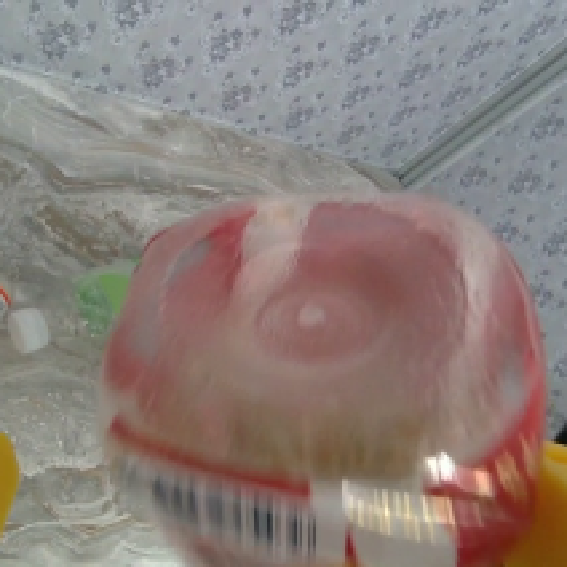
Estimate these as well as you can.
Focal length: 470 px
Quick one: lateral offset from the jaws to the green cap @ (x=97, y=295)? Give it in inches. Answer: Probably 4.5 inches left.
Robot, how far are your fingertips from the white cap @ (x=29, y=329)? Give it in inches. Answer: The white cap @ (x=29, y=329) is 11.0 inches away.
